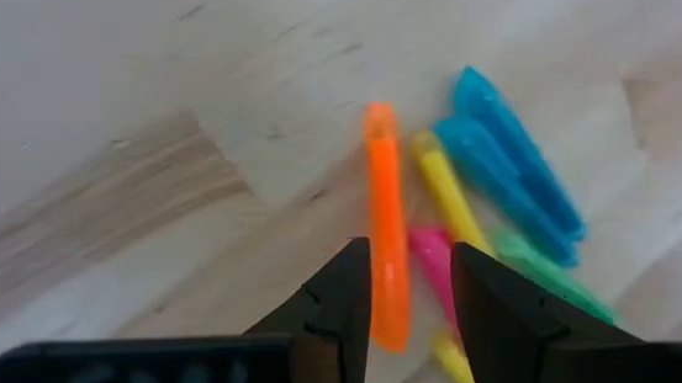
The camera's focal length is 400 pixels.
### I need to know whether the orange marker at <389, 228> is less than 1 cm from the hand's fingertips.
no

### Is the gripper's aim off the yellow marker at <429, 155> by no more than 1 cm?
no

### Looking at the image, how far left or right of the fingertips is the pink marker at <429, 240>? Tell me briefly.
For the pink marker at <429, 240>: 0.8 cm to the right.

